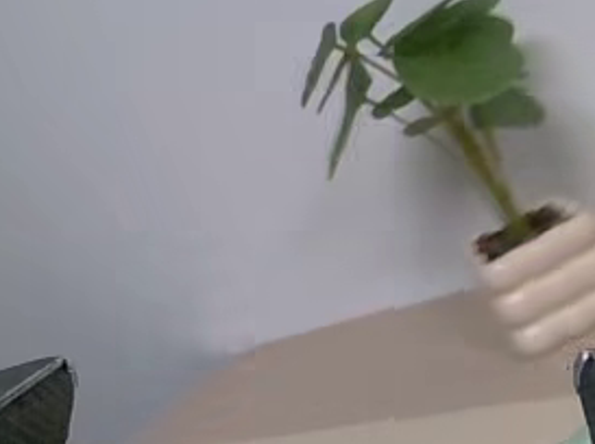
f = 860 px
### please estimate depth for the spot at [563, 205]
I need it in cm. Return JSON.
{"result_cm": 72.1}

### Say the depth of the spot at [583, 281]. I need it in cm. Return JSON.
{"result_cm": 63.0}

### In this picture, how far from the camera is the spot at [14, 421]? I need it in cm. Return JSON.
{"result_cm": 7.8}

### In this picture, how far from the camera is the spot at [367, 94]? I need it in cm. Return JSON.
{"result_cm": 68.1}

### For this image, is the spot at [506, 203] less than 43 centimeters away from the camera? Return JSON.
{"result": false}

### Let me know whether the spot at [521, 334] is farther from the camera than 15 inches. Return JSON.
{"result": true}

